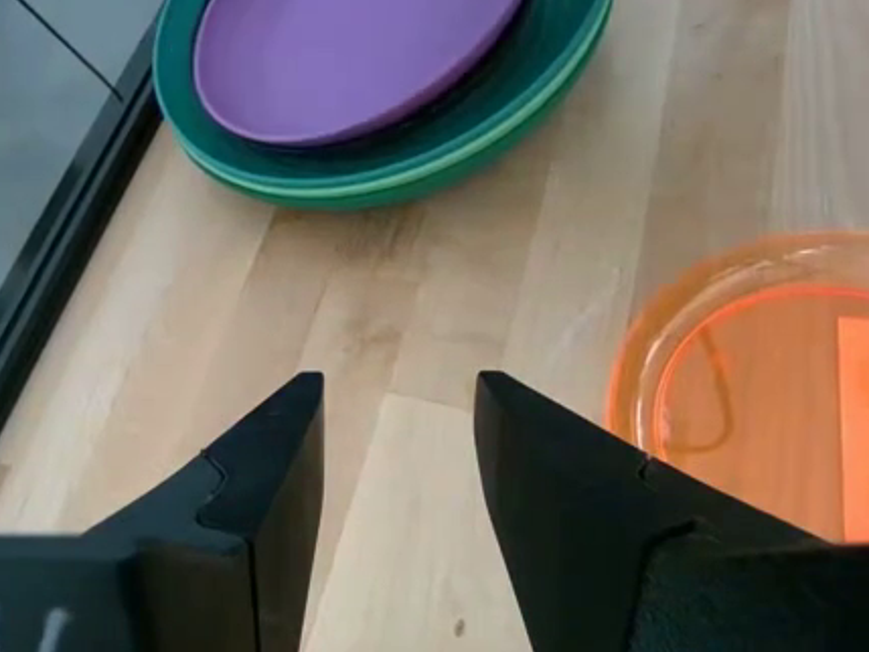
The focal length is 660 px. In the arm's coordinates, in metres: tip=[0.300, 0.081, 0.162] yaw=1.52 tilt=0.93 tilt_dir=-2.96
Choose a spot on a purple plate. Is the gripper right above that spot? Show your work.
Purple plate: at (359, 11)
Spot straight below the gripper: (502, 570)
Gap right in the picture ~ -0.036 m
Gap up in the picture ~ 0.285 m
Picture right, in the arm's axes = (cos(yaw), sin(yaw)) = (cos(1.52), sin(1.52)) = (0.051, 0.999)
Picture up, in the arm's axes = (-sin(yaw), cos(yaw)) = (-0.999, 0.051)
Move = gap right * picture right + gap up * picture up = -0.036 * (0.051, 0.999) + 0.285 * (-0.999, 0.051) = (-0.287, -0.021) m
Target = tip + move = (0.300, 0.081) + (-0.287, -0.021) = (0.013, 0.060) m
Distance to move = sqrt((-0.287)**2 + (-0.021)**2) = 0.288 m
Lined up (within 0.02 m)? 0.288 >= 0.02, so no
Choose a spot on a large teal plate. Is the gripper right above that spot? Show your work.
Large teal plate: at (462, 126)
Spot straight below the gripper: (502, 570)
Gap right in the picture ~ 0.011 m, after correcting for the viewing angle (in raw pixels, the point is left of the landing spot)
Gap up in the picture ~ 0.178 m
Picture right, in the arm's axes = (cos(yaw), sin(yaw)) = (cos(1.52), sin(1.52)) = (0.051, 0.999)
Picture up, in the arm's axes = (-sin(yaw), cos(yaw)) = (-0.999, 0.051)
Move = gap right * picture right + gap up * picture up = 0.011 * (0.051, 0.999) + 0.178 * (-0.999, 0.051) = (-0.177, 0.020) m
Target = tip + move = (0.300, 0.081) + (-0.177, 0.020) = (0.123, 0.101) m
Distance to move = sqrt((-0.177)**2 + 0.020**2) = 0.178 m
Lined up (within 0.02 m)? 0.178 >= 0.02, so no
